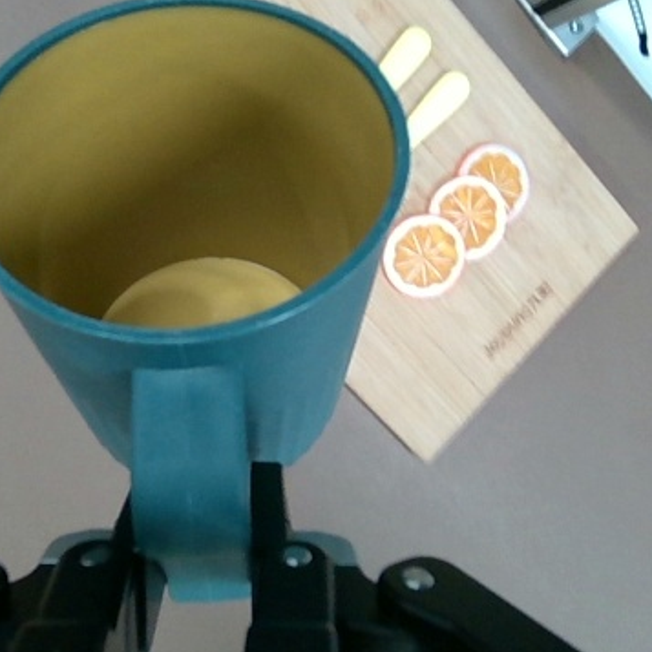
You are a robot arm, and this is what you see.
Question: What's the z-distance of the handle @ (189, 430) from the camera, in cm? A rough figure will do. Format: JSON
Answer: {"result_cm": 11}

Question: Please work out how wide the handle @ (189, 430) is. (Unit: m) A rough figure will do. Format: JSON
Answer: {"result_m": 0.02}

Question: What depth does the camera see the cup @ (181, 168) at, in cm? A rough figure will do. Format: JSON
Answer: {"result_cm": 19}

